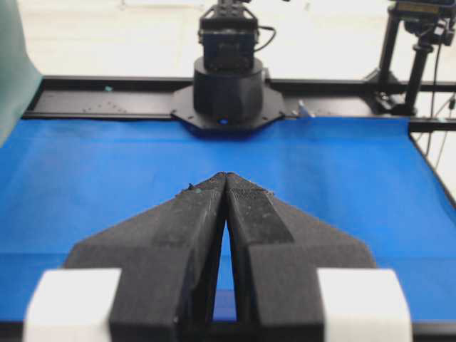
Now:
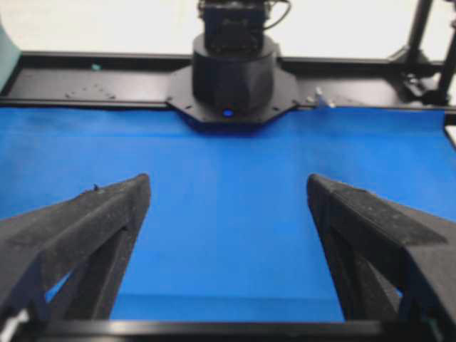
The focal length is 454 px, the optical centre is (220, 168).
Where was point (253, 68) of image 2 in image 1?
[245, 84]
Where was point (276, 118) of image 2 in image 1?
[265, 126]
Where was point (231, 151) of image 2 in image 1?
[227, 152]
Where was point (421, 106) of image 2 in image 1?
[390, 116]
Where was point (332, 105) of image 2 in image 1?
[313, 116]
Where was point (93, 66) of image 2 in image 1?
[106, 88]
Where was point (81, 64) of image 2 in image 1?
[95, 87]
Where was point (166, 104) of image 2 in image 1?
[171, 116]
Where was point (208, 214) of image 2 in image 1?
hidden
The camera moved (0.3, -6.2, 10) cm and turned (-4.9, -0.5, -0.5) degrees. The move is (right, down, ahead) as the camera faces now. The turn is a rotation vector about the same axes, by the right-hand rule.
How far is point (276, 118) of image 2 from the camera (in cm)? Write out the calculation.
In image 1: (265, 126)
Lens distortion: small
Corrected for the turn = (265, 126) rotated by (4.9, 0.5, 0.5) degrees = (270, 87)
Shift in y = 87 - 118 = -31 px
Pixels from centre = 87 - 168 = -81 px
Depth = (focal length * move down - pixels from centre * move ahead) / shift = (454 * (-6.2) - (-81) * 10) / (-31) = (-2814.8 - (-810)) / (-31) = -2004.8 / (-31) = 64.7 cm
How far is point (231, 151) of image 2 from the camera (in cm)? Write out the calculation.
In image 1: (227, 152)
Lens distortion: small
Corrected for the turn = (227, 152) rotated by (4.9, 0.5, 0.5) degrees = (231, 113)
Shift in y = 113 - 151 = -38 px
Pixels from centre = 113 - 168 = -55 px
Depth = (focal length * move down - pixels from centre * move ahead) / shift = (454 * (-6.2) - (-55) * 10) / (-38) = (-2814.8 - (-550)) / (-38) = -2264.8 / (-38) = 59.6 cm
